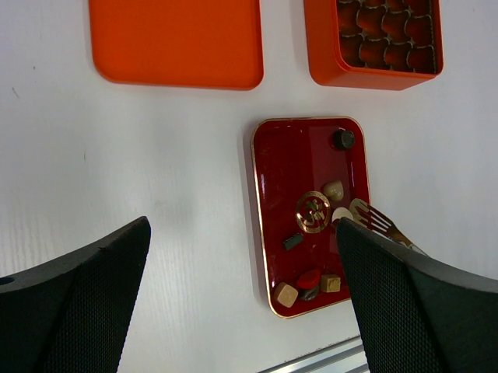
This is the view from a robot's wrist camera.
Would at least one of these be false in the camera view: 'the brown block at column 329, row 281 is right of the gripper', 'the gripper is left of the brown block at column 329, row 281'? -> No.
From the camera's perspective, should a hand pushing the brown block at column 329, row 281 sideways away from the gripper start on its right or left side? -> Left.
